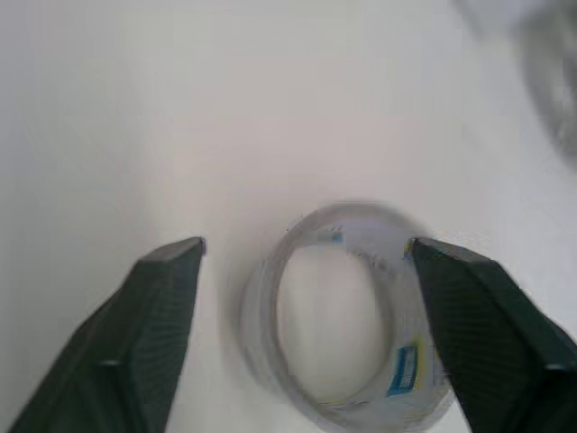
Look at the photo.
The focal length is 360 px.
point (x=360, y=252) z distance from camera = 0.162 m.
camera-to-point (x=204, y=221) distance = 0.155 m.
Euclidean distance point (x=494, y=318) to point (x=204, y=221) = 0.117 m.
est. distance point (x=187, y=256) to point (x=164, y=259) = 0.010 m.
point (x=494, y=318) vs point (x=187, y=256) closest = Point (x=494, y=318).
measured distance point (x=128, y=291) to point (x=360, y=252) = 0.115 m.
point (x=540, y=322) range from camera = 0.060 m.
